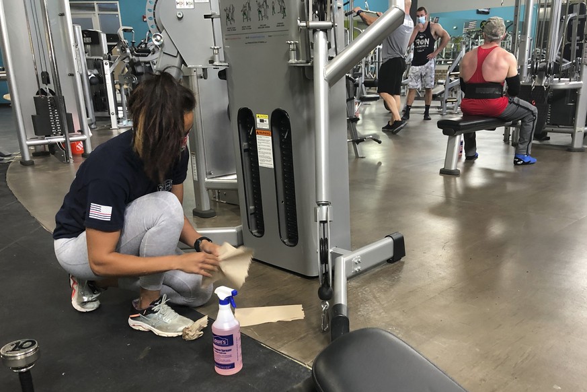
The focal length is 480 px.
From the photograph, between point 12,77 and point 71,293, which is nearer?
point 71,293

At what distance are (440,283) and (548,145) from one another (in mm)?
3921

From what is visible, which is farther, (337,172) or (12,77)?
(12,77)

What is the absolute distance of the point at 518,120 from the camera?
4.28m

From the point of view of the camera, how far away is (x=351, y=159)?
473 cm

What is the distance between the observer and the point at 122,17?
12172 millimetres

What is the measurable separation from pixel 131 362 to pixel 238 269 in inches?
18.2

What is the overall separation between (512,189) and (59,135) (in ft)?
14.9

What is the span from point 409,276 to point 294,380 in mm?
879

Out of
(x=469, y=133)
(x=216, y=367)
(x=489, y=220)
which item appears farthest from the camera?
(x=469, y=133)

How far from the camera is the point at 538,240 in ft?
8.11

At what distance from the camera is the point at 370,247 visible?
2102 millimetres

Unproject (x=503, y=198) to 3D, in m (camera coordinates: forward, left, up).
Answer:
(3.24, -1.43, -0.02)

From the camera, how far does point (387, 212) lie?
3.03 m

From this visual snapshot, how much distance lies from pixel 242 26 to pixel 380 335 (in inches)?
64.6

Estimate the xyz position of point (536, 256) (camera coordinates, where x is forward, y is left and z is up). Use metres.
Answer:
(2.26, -1.16, -0.29)

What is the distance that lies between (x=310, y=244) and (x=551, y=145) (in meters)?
4.20

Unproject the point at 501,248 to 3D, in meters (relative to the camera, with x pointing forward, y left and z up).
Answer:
(2.38, -1.04, -0.26)

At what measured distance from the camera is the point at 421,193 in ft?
11.3

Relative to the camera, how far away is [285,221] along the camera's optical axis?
85.3 inches

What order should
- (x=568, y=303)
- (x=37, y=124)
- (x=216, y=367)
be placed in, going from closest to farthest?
1. (x=216, y=367)
2. (x=568, y=303)
3. (x=37, y=124)

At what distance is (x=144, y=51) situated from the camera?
448 centimetres

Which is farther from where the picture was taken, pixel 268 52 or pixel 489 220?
pixel 489 220
